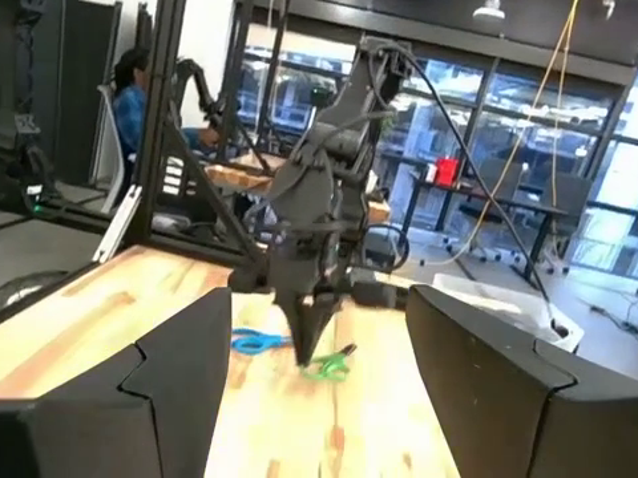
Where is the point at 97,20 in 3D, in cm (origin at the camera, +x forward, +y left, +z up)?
(315.5, 168.6, 166.3)

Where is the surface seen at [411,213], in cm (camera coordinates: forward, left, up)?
(394.2, -81.1, 23.2)

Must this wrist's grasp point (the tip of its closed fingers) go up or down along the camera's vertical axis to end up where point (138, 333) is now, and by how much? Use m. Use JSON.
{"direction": "down", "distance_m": 0.095}

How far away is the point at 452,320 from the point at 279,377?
17.00 inches

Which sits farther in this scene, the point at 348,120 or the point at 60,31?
the point at 60,31

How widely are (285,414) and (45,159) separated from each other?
66.0 cm

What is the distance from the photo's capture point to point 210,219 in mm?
821

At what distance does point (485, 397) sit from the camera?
0.076 metres

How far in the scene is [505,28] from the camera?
381.2 cm

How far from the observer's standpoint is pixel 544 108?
3.975 m

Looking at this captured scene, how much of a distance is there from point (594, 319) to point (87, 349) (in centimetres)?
424.1

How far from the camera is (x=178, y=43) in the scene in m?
0.688

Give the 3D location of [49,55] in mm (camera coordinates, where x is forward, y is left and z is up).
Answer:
(3005, 1968, 1344)

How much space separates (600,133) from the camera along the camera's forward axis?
13.155 ft

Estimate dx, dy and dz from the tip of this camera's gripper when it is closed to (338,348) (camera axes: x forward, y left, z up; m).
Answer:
(0.475, -0.021, -0.129)

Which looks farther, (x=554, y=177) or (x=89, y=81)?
(x=554, y=177)

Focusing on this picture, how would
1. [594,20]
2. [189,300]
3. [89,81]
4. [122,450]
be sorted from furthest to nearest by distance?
[594,20]
[89,81]
[189,300]
[122,450]

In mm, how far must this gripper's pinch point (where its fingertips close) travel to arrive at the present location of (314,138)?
385

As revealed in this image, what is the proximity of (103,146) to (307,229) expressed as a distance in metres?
3.746

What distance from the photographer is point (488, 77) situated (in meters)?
3.952

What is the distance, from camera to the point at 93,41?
125.53 inches

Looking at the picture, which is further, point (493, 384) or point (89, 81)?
point (89, 81)

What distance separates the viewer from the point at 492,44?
3864 millimetres

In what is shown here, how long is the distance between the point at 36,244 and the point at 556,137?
4.248 meters

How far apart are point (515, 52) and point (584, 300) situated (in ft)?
7.563

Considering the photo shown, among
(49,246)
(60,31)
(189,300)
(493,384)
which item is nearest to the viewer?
(493,384)

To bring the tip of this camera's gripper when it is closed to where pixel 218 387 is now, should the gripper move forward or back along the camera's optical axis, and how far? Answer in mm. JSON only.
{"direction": "back", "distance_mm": 20}
